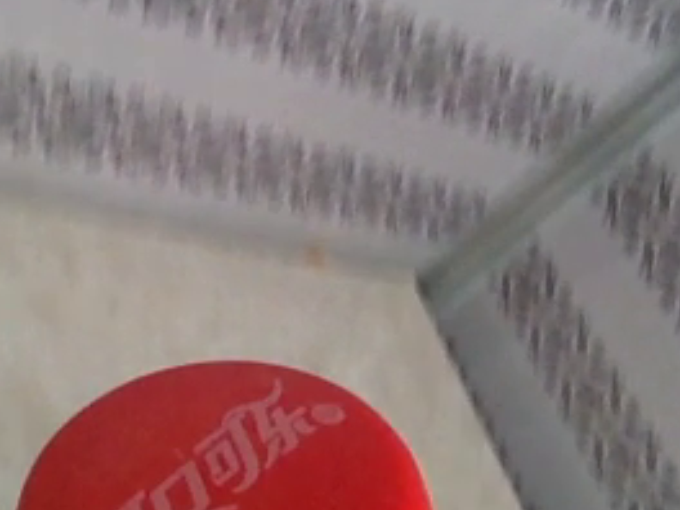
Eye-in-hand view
Q1. In this picture, how far from the camera is pixel (395, 132)?
A1. About 837 mm.

Q2. How far is pixel (349, 457) from me, looking through this camera?
A2. 75 mm from the camera.

Q3. the depth at pixel (439, 294)?
A3. Its depth is about 1031 mm.

